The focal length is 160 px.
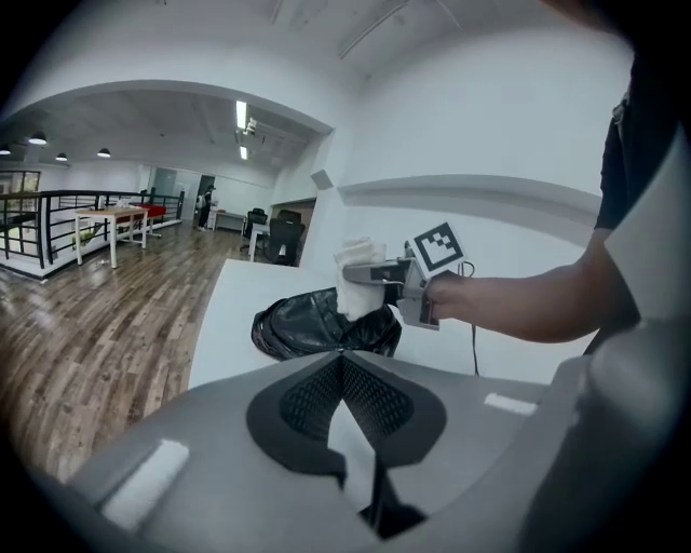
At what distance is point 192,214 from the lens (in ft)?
14.005

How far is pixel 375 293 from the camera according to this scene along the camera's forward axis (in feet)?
0.931

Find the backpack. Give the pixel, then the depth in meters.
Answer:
(307, 323), 0.391 meters

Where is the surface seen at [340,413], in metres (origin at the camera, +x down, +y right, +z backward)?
(0.240, 0.002, -0.229)

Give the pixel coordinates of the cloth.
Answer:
(357, 288)

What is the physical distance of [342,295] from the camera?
295 millimetres

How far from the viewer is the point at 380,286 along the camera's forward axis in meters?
0.279

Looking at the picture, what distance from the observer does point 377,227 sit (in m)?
1.279

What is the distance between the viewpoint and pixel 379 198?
1277 mm

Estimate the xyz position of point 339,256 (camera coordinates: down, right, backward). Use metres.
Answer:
(-0.030, 0.000, -0.294)

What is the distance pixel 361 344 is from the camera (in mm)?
342

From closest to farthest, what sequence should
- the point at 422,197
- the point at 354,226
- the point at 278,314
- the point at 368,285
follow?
the point at 368,285 < the point at 278,314 < the point at 422,197 < the point at 354,226

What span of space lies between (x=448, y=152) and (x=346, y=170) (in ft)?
3.437

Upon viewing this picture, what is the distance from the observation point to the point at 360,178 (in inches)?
50.04

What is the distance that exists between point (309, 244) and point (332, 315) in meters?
1.610

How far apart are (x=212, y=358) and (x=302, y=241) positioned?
241.9cm

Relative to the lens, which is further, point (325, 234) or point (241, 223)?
point (241, 223)

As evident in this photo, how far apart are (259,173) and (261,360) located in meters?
6.395

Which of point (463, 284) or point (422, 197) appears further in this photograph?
point (422, 197)
